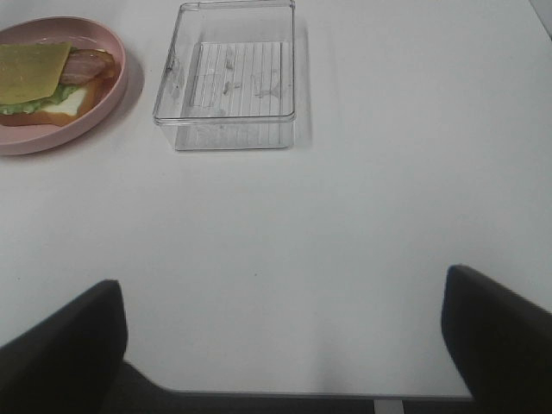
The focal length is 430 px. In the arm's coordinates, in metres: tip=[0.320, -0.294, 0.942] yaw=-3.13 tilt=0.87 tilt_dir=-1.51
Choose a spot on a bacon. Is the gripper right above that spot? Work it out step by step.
Bacon: at (87, 64)
Spot straight below the gripper: (285, 380)
Offset right in the image ≈ -0.206 m
Offset up in the image ≈ 0.313 m
Image right, in the arm's axes = (cos(yaw), sin(yaw)) = (cos(-3.13), sin(-3.13)) = (-1.000, -0.012)
Image up, in the arm's axes = (-sin(yaw), cos(yaw)) = (0.012, -1.000)
Move = offset right × image right + offset up × image up = -0.206 × (-1.000, -0.012) + 0.313 × (0.012, -1.000) = (0.210, -0.311) m
Target = tip + move = (0.320, -0.294) + (0.210, -0.311) = (0.530, -0.605) m
Length of the move = √(0.210² + (-0.311)²) = 0.375 m
Lined up (within 0.02 m)? 0.375 ≥ 0.02, so no
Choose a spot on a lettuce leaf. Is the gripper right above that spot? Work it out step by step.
Lettuce leaf: at (62, 90)
Spot straight below the gripper: (285, 380)
Offset right in the image ≈ -0.226 m
Offset up in the image ≈ 0.278 m
Image right, in the arm's axes = (cos(yaw), sin(yaw)) = (cos(-3.13), sin(-3.13)) = (-1.000, -0.012)
Image up, in the arm's axes = (-sin(yaw), cos(yaw)) = (0.012, -1.000)
Move = offset right × image right + offset up × image up = -0.226 × (-1.000, -0.012) + 0.278 × (0.012, -1.000) = (0.229, -0.275) m
Target = tip + move = (0.320, -0.294) + (0.229, -0.275) = (0.549, -0.569) m
Length of the move = √(0.229² + (-0.275)²) = 0.358 m
Lined up (within 0.02 m)? 0.358 ≥ 0.02, so no
